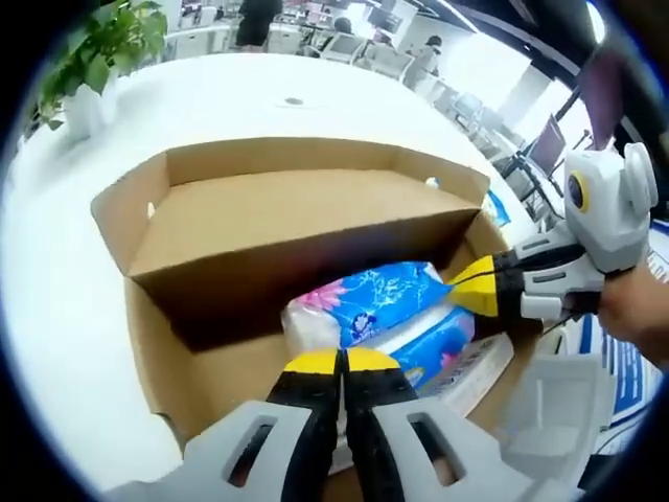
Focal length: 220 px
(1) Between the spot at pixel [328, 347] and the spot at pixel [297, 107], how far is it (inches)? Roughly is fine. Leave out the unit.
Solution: 17
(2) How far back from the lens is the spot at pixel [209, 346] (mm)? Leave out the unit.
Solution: 134
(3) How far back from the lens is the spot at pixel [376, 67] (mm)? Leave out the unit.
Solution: 2168
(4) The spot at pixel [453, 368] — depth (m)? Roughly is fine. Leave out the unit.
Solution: 0.16
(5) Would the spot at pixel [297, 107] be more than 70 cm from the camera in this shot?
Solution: no
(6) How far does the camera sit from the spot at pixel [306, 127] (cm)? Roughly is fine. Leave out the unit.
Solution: 33
